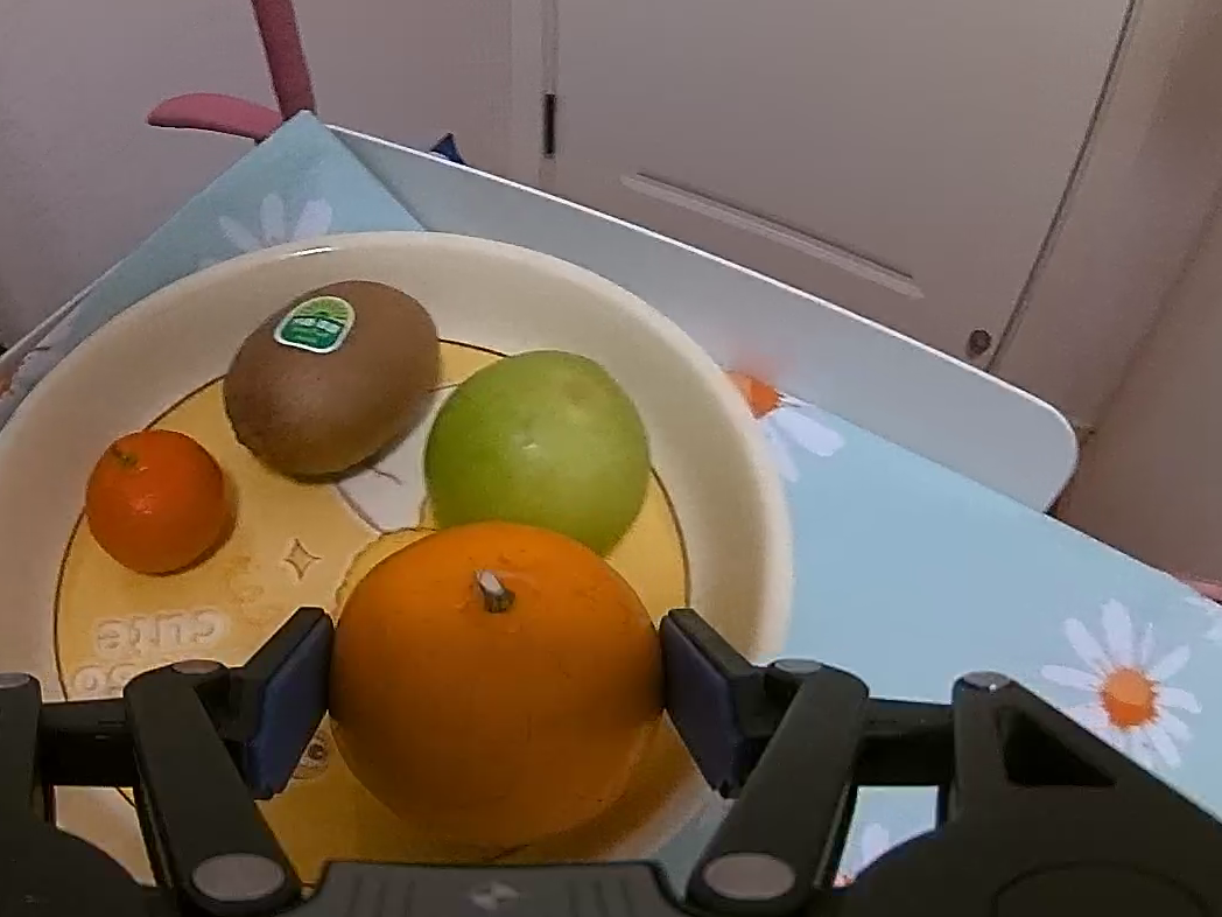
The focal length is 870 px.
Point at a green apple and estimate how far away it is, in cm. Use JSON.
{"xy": [538, 449], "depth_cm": 18.5}
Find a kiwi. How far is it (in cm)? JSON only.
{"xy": [334, 379], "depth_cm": 21.4}
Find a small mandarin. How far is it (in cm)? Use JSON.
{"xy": [155, 502], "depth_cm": 19.8}
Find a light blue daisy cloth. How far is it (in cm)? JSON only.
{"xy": [1004, 566], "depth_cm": 21.3}
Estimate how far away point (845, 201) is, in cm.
112.5
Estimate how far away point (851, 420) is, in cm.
24.5
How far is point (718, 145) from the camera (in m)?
1.191
